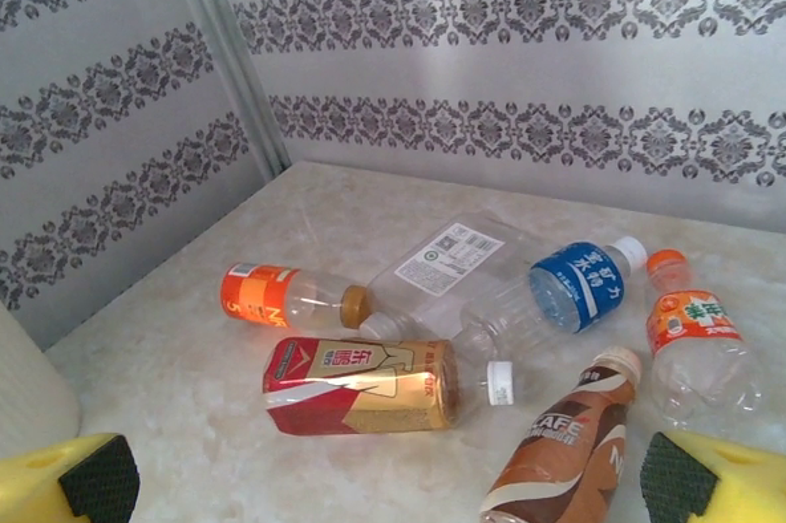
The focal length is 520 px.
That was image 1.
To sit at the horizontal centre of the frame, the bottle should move left.
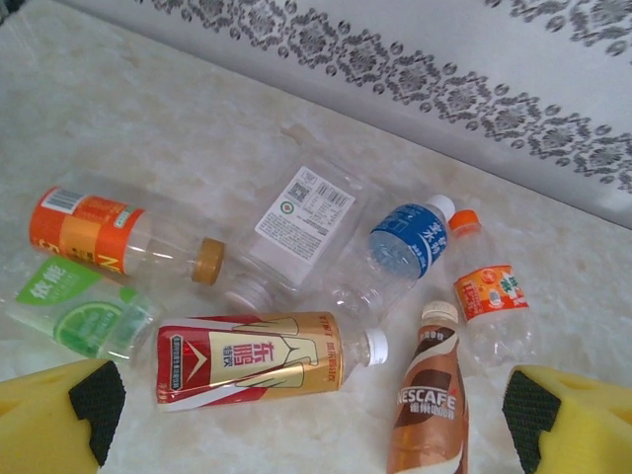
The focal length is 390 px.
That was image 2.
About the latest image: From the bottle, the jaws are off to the left as seen in the photo.
